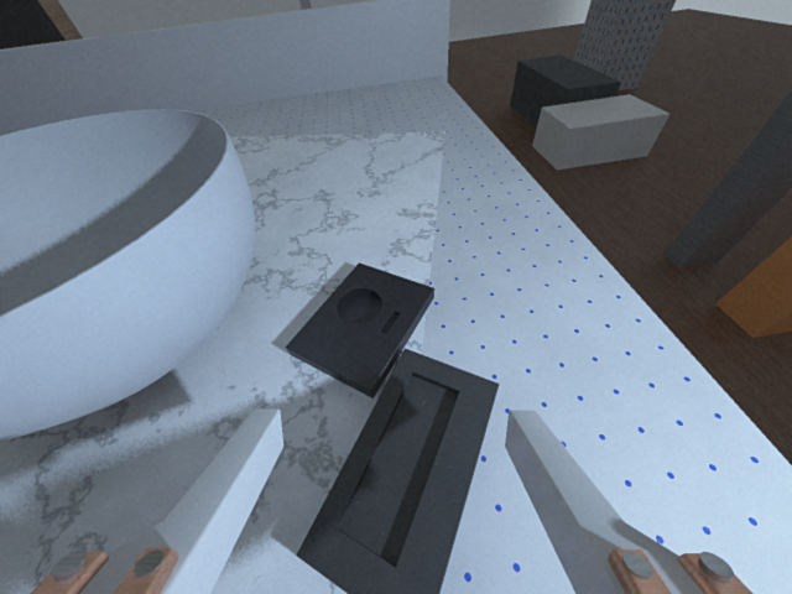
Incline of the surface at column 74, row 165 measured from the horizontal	83°
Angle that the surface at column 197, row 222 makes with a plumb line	1°
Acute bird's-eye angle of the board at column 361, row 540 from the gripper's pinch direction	64°
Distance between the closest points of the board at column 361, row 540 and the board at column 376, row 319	0.4 centimetres
